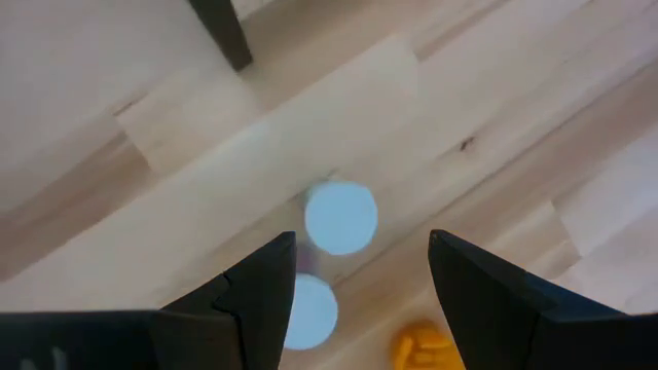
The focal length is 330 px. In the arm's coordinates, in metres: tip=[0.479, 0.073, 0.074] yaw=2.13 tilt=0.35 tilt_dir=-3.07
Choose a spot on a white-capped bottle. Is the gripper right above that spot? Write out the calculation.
White-capped bottle: pixel (341, 217)
Going straight down, the gripper lands at: (357, 242)
Error right in the image ≈ -0.006 m
Error up in the image ≈ 0.010 m
Image right, in the arm's axes = (cos(yaw), sin(yaw)) = (cos(2.13), sin(2.13)) = (-0.531, 0.848)
Image up, in the arm's axes = (-sin(yaw), cos(yaw)) = (-0.848, -0.531)
Move = error right × image right + error up × image up = -0.006 × (-0.531, 0.848) + 0.010 × (-0.848, -0.531) = (-0.005, -0.010) m
Goal = tip + move = (0.479, 0.073) + (-0.005, -0.010) = (0.474, 0.063) m
Distance to move = √((-0.005)² + (-0.010)²) = 0.011 m
Lined up (within 0.02 m)? 0.011 < 0.02, so yes
